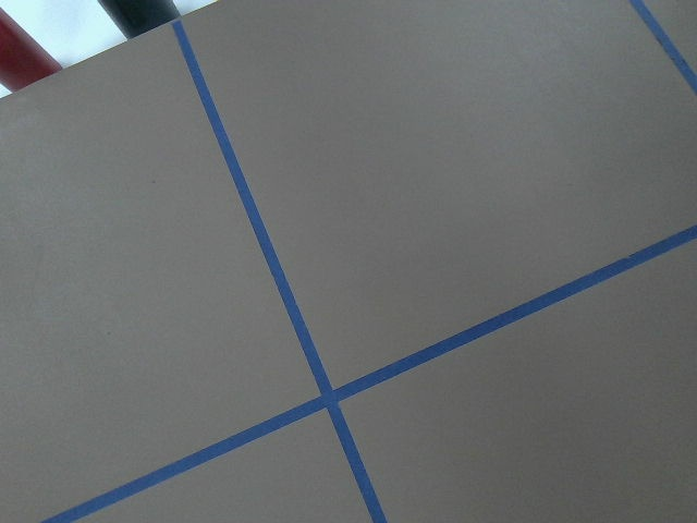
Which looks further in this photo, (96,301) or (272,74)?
(272,74)

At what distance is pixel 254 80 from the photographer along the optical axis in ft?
1.59

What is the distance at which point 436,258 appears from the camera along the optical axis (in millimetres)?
429

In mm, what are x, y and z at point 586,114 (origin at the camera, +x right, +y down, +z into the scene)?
(209, -132, 446)

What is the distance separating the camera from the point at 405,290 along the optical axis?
42.5cm

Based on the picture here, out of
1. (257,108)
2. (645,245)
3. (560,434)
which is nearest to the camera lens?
(560,434)

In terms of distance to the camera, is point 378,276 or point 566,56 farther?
point 566,56

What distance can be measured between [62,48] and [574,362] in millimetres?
626

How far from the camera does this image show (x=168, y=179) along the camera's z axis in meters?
0.47

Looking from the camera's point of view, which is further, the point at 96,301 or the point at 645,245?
the point at 96,301

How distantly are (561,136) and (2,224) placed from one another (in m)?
0.52

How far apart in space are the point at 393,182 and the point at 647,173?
0.705 ft

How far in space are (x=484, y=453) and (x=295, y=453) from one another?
147 millimetres

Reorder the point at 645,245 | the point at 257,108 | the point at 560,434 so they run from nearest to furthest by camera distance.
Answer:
the point at 560,434 → the point at 645,245 → the point at 257,108

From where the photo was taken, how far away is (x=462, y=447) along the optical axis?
393 millimetres

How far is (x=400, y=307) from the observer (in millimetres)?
422

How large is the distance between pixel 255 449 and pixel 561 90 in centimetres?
40.6

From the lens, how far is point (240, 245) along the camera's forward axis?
1.467 ft

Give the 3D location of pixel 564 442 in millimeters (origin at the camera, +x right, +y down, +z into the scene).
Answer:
(165, 137, 388)

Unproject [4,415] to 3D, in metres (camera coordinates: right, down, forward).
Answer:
(-0.295, 0.130, 0.431)

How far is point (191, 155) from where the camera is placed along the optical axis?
1.548 ft

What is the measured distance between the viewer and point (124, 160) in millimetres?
476

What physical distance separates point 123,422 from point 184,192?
0.20m
